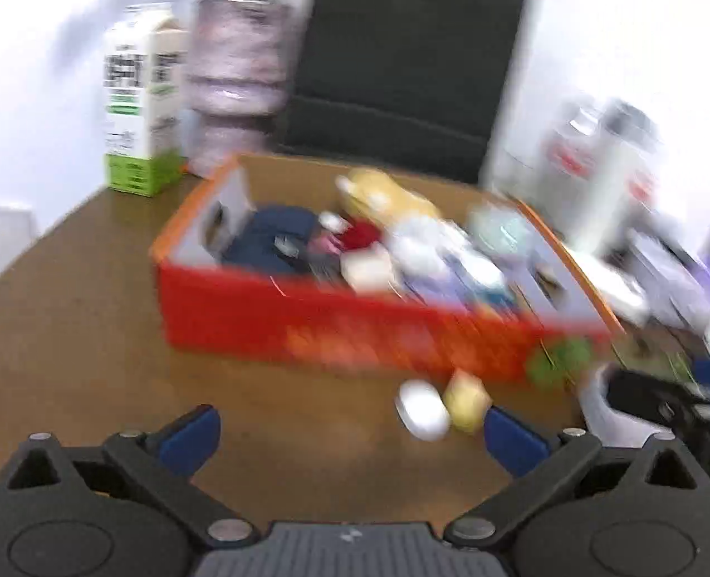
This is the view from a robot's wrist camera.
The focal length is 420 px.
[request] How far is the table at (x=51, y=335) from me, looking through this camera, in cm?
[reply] about 25.0 centimetres
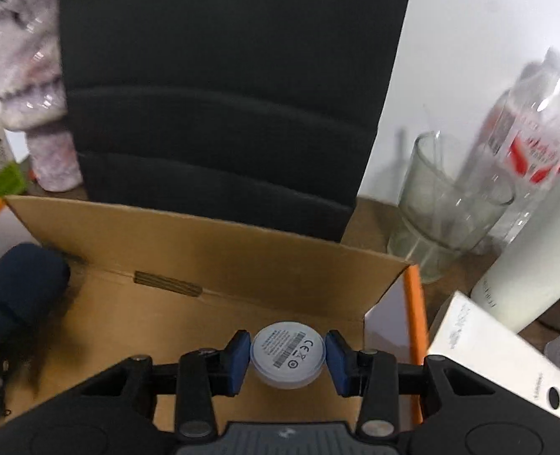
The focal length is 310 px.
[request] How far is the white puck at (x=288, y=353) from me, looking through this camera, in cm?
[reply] about 12.5 centimetres
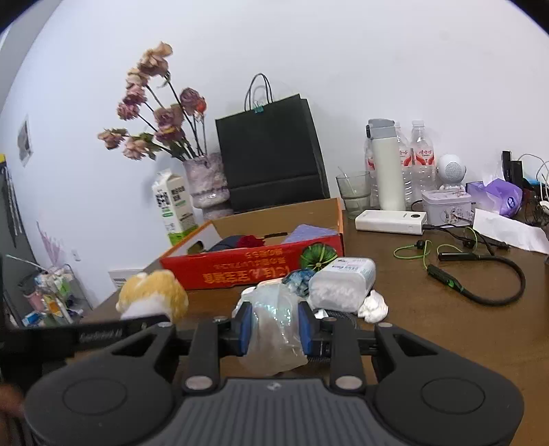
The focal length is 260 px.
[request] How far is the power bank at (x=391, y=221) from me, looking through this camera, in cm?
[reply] about 46.4 centimetres
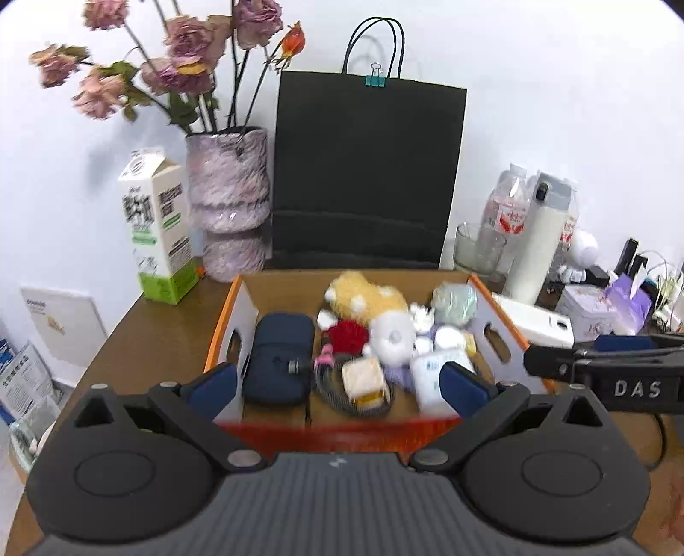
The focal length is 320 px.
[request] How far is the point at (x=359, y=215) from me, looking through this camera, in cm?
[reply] about 43.7 centimetres
